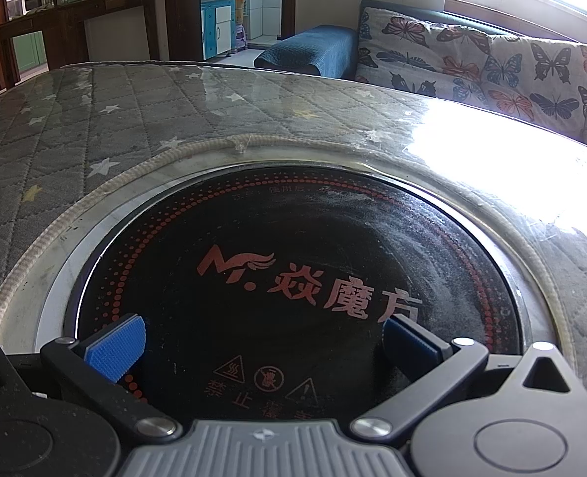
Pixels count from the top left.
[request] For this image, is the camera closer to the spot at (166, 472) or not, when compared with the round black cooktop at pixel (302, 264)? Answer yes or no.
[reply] Yes
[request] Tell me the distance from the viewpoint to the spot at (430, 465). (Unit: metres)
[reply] 0.046 m
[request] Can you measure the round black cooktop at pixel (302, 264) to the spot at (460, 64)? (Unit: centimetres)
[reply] 160.6 cm
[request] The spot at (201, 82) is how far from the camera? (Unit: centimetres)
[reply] 42.4 cm
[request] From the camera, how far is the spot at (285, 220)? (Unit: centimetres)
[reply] 22.5 cm
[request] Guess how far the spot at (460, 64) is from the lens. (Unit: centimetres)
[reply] 138.5 cm
